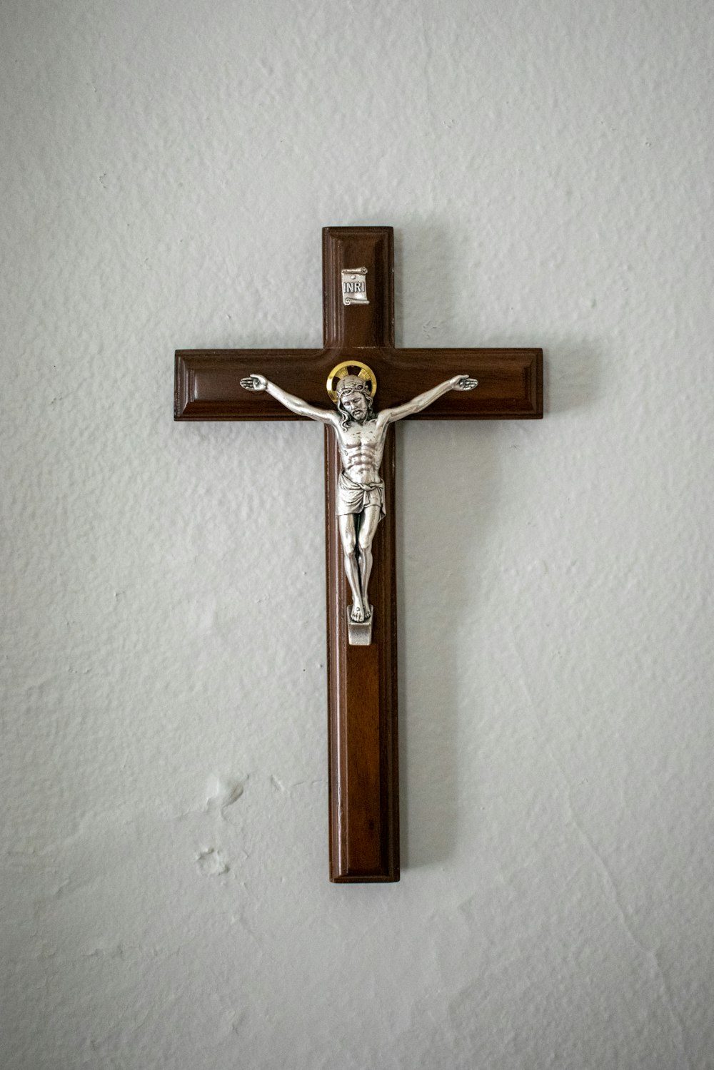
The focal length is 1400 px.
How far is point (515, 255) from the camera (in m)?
0.567
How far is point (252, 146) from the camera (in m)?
0.565
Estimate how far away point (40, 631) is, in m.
0.555
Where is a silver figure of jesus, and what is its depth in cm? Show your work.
Location: (358, 464)
Edges: (356, 376), (367, 640)
Size in pixels = sqrt((367 - 356)^2 + (640 - 376)^2) = 264 px
Physical size: about 9.9 cm
Depth = focal length * physical size / size in pixels = 1400 * 9.9 / 264 = 52.5 cm
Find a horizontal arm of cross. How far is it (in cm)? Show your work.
Location: (390, 369)
Edges: (178, 382), (540, 382)
Size in pixels = 540 - 178 = 362 px
Physical size: about 14.1 cm
Depth = focal length * physical size / size in pixels = 1400 * 14.1 / 362 = 54.5 cm
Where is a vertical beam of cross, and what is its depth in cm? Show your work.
Location: (375, 660)
Edges: (360, 227), (365, 879)
Size in pixels = sqrt((365 - 360)^2 + (879 - 227)^2) = 652 px
Physical size: about 25.2 cm
Depth = focal length * physical size / size in pixels = 1400 * 25.2 / 652 = 54.1 cm
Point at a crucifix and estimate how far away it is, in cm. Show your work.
Location: (362, 500)
Edges: (356, 227), (362, 879)
Size in pixels = sqrt((362 - 356)^2 + (879 - 227)^2) = 652 px
Physical size: about 25.2 cm
Depth = focal length * physical size / size in pixels = 1400 * 25.2 / 652 = 54.1 cm
